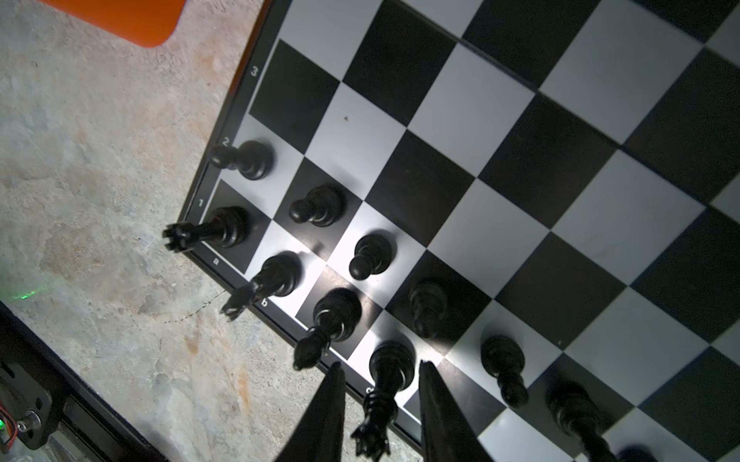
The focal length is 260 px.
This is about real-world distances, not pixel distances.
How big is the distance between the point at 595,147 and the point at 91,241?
0.278 m

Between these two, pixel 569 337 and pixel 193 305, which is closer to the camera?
pixel 569 337

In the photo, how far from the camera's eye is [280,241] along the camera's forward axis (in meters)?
0.120

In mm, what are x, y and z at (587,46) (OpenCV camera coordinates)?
(67, -55, 84)

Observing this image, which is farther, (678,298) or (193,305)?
(193,305)

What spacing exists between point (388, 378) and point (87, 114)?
0.725ft

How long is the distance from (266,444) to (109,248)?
0.156 m

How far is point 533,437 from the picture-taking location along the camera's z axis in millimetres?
107

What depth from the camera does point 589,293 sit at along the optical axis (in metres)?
0.095

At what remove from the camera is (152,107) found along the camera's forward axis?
0.144 meters

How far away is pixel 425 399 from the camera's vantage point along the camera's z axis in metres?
0.074

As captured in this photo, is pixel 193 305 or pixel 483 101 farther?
pixel 193 305

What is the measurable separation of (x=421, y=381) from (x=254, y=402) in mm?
135

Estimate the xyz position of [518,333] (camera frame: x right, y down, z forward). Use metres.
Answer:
(0.054, 0.039, 0.102)

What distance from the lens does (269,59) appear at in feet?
0.356

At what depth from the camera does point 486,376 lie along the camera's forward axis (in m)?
0.107

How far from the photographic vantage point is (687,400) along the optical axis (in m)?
0.093
